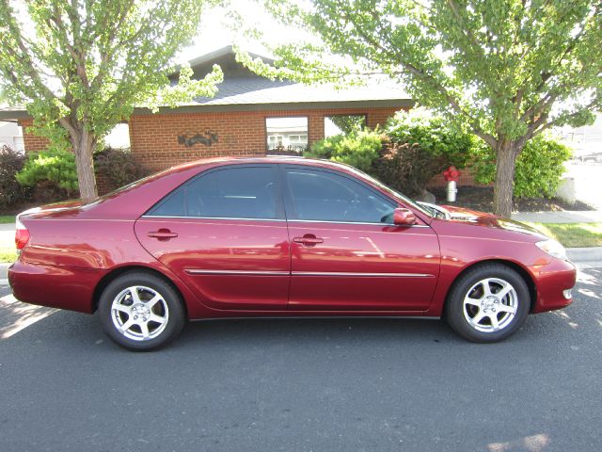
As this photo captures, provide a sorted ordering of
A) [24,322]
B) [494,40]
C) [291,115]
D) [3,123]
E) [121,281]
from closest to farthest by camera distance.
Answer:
1. [121,281]
2. [24,322]
3. [494,40]
4. [291,115]
5. [3,123]

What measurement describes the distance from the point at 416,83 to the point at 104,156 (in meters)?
7.99

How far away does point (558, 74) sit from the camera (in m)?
6.25

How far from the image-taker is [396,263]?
3658mm

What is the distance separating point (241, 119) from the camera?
41.2ft

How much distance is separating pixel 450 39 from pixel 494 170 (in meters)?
5.04

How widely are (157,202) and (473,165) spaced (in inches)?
364

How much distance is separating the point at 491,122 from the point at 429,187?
5.34 meters

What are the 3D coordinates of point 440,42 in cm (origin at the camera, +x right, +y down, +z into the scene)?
(189, -247, 619)

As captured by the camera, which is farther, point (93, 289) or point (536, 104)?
point (536, 104)

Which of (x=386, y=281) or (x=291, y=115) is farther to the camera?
(x=291, y=115)

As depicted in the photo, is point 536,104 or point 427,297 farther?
point 536,104

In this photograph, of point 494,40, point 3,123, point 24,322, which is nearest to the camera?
point 24,322

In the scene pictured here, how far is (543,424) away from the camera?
2.73 meters

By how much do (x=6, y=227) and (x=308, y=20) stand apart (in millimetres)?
6858

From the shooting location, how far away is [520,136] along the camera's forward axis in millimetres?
6723

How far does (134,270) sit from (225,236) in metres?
0.78

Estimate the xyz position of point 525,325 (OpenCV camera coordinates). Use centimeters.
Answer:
(208, 92, 424)

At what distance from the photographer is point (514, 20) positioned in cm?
586

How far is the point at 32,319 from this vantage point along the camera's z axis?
4.50 meters

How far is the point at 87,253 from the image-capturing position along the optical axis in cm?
362

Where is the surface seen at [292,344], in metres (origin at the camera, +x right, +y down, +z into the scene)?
(-0.08, 1.01, 3.90)

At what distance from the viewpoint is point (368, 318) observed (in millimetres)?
4375
